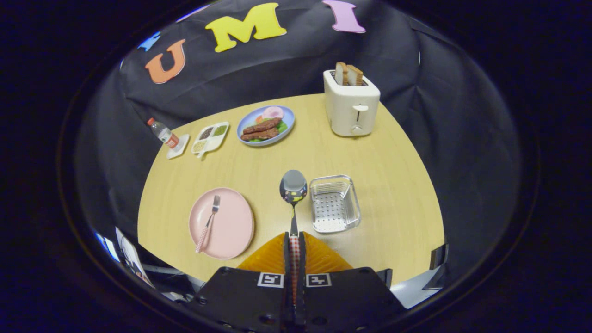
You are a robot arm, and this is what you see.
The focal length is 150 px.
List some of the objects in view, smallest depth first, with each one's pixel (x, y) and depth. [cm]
pink plate: [231, 232]; 30.5 cm
wire basket: [336, 206]; 31.4 cm
bread slice: [354, 75]; 32.1 cm
bread slice: [341, 70]; 32.6 cm
white toaster: [351, 110]; 34.1 cm
brown sausage: [273, 132]; 43.4 cm
brown sausage: [264, 126]; 45.0 cm
blue plate: [289, 118]; 49.4 cm
white coaster: [183, 139]; 54.2 cm

